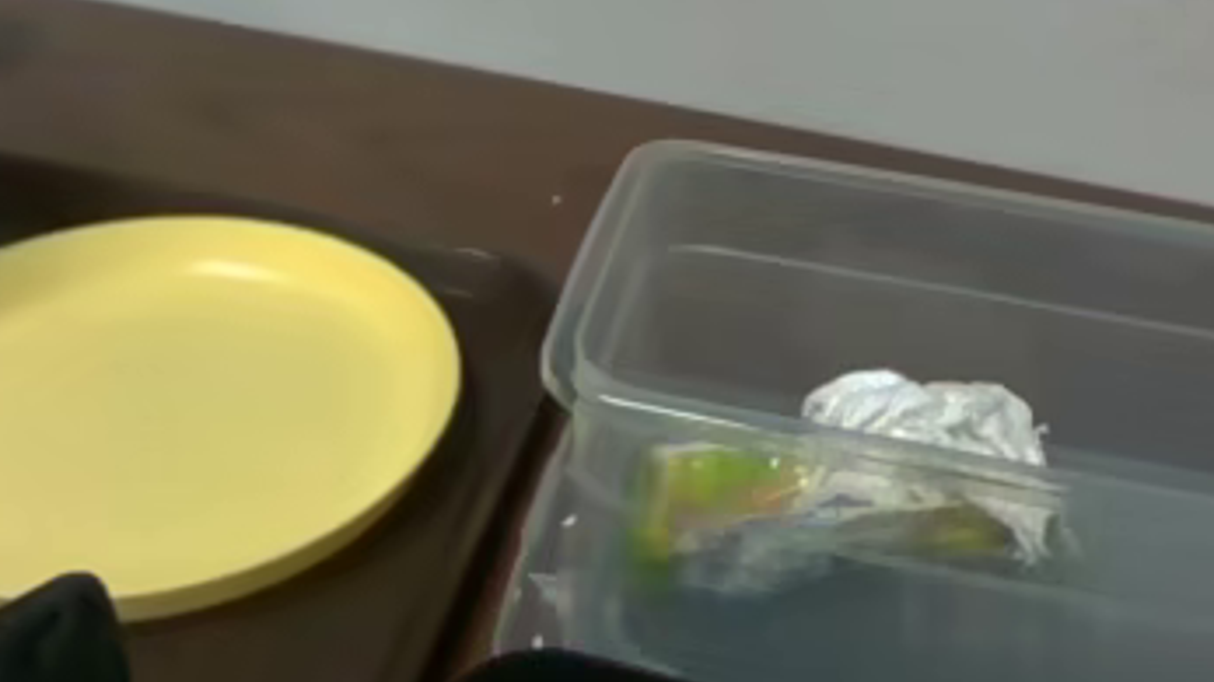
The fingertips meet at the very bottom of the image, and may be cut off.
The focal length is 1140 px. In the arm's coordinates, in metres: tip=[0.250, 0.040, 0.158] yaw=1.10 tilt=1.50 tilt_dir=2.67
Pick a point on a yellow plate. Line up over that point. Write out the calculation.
Yellow plate: pixel (145, 403)
Spot straight below the gripper: below the picture
Error right in the picture ≈ -0.153 m
Error up in the picture ≈ 0.226 m
Picture right, in the arm's axes = (cos(yaw), sin(yaw)) = (cos(1.10), sin(1.10)) = (0.454, 0.891)
Picture up, in the arm's axes = (-sin(yaw), cos(yaw)) = (-0.891, 0.454)
Move = error right * picture right + error up * picture up = -0.153 * (0.454, 0.891) + 0.226 * (-0.891, 0.454) = (-0.271, -0.034) m
Target = tip + move = (0.250, 0.040) + (-0.271, -0.034) = (-0.021, 0.006) m
Length of the move = sqrt((-0.271)^2 + (-0.034)^2) = 0.273 m
Lined up already (within 0.02 m)? 0.273 >= 0.02, so no
